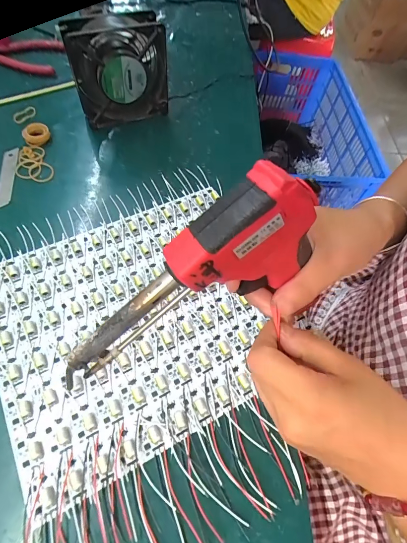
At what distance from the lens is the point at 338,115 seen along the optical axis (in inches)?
44.27

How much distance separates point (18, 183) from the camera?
1.279 feet

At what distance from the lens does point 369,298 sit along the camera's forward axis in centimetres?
28.8

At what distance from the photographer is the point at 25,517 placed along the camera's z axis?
23.7 cm

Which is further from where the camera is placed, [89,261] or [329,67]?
[329,67]

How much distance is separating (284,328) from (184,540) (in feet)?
0.582

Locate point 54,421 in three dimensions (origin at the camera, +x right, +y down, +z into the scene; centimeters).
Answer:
(-12.8, 12.9, 26.6)

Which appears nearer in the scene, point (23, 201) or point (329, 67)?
point (23, 201)

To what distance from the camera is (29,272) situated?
1.086ft

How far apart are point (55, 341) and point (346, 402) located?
0.840 feet

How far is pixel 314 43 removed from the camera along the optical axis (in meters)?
1.218

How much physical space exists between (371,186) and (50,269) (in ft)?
2.888

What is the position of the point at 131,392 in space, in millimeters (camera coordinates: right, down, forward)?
(-66, 110, 283)

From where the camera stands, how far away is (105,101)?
0.428 m

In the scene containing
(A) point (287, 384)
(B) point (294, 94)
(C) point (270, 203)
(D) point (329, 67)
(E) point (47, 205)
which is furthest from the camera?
(B) point (294, 94)

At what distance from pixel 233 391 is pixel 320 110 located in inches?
50.59

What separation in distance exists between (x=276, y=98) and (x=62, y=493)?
1.441m

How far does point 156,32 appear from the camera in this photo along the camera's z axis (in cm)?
37.7

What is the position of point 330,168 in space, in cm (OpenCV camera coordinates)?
(47.5, -38.6, 115.7)

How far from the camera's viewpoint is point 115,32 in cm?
39.0

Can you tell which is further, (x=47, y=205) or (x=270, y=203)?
(x=47, y=205)

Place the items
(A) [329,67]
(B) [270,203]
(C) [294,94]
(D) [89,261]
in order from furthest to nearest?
1. (C) [294,94]
2. (A) [329,67]
3. (D) [89,261]
4. (B) [270,203]

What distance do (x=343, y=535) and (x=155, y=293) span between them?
34.3cm
